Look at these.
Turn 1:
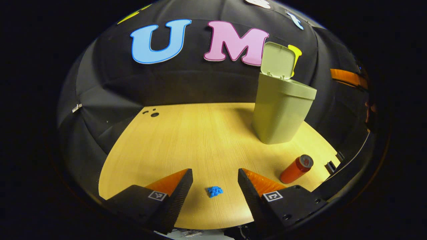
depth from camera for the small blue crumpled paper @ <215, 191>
The depth is 225 mm.
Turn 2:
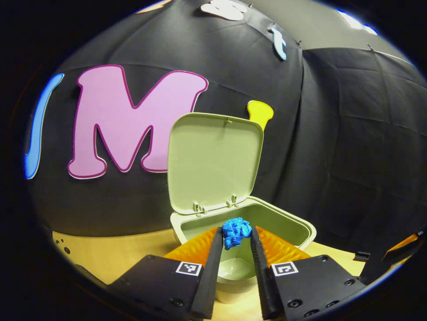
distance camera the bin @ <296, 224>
Somewhere near 203 mm.
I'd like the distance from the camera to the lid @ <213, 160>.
Roughly 250 mm.
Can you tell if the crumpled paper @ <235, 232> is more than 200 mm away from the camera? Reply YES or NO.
NO
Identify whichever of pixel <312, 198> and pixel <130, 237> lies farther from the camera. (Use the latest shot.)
Pixel <312, 198> is deeper.
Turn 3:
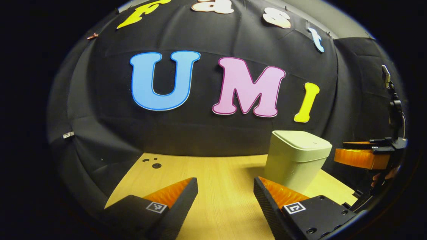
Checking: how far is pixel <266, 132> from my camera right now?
Maybe 625 mm.
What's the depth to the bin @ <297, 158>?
Roughly 264 mm.
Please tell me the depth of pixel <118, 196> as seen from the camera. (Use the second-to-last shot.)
306 mm or so.
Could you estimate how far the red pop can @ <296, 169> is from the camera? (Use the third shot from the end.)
I'd estimate 194 mm.
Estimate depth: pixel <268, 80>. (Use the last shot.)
Roughly 513 mm.
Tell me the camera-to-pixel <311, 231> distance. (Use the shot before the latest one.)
The depth is 171 mm.
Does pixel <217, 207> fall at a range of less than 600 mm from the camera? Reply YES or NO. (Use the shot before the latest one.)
YES
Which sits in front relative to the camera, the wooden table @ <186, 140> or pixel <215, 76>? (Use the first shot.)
The wooden table @ <186, 140> is the nearer one.
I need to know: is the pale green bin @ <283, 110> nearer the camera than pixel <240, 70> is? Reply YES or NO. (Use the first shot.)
YES
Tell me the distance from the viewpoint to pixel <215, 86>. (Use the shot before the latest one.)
It's 365 mm away.
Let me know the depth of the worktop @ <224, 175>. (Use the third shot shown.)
I'd estimate 524 mm.
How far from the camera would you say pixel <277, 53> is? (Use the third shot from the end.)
That's 317 mm.
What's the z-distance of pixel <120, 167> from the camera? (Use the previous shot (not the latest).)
Roughly 299 mm.
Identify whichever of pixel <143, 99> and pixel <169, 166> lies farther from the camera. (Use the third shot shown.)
My answer is pixel <169, 166>.
